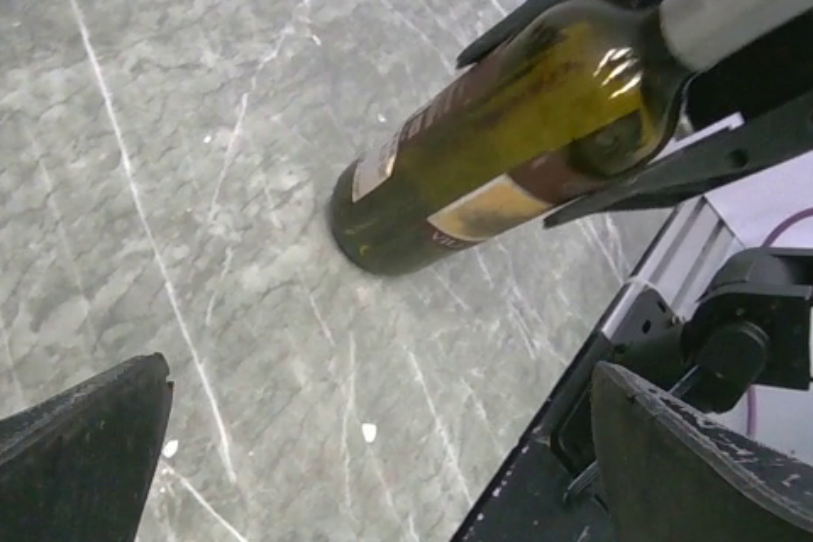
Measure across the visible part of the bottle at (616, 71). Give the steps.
Physical span ≈ 6.6 cm
Opposite edges: (564, 3), (668, 139)
Span in the image = √((668 − 564)² + (139 − 3)²) = 171 px
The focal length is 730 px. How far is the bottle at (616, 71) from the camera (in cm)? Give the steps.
Distance = focal length × physical span / span in the image = 730 × 6.6 / 171 = 28.2 cm
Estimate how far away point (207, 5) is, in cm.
44.2
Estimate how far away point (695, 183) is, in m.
0.302
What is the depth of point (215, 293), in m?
0.367
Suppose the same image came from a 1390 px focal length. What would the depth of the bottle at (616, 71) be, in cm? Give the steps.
Distance = focal length × physical span / span in the image = 1390 × 6.6 / 171 = 53.6 cm
